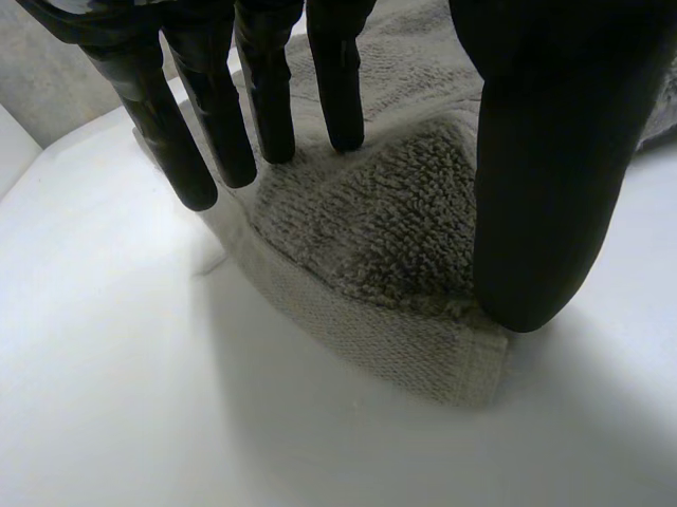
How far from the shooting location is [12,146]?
56.4cm

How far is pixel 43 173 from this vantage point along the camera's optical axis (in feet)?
1.659

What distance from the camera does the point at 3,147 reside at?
54.6 centimetres

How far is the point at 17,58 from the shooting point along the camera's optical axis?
22.50 inches

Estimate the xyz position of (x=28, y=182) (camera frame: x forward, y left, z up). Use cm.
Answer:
(50.3, 38.1, 9.2)

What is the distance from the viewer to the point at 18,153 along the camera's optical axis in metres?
0.568

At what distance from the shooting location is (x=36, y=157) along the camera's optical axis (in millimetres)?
598

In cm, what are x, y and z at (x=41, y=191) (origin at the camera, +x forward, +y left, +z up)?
(45.4, 32.8, 7.2)

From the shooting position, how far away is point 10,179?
52.7 cm

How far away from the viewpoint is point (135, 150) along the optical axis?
0.445 meters

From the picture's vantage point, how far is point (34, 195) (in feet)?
1.481
